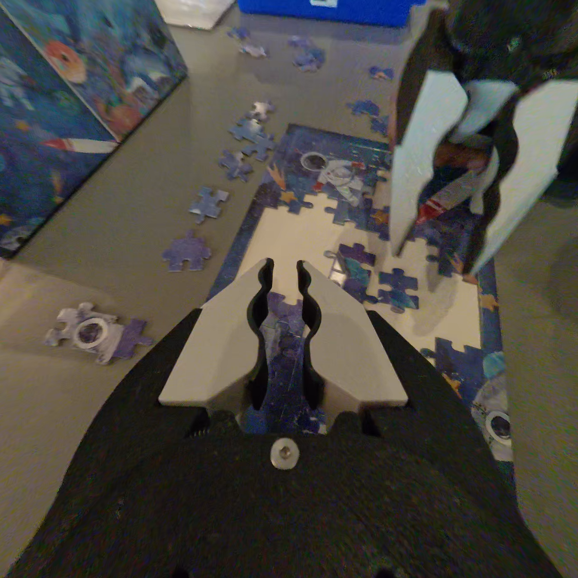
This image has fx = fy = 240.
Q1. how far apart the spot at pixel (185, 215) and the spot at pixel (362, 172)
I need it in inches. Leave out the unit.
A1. 7.0

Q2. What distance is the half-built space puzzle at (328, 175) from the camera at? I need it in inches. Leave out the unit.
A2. 9.6

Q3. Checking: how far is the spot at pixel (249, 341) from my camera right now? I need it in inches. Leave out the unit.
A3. 3.2

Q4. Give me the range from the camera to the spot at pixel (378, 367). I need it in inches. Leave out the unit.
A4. 2.9

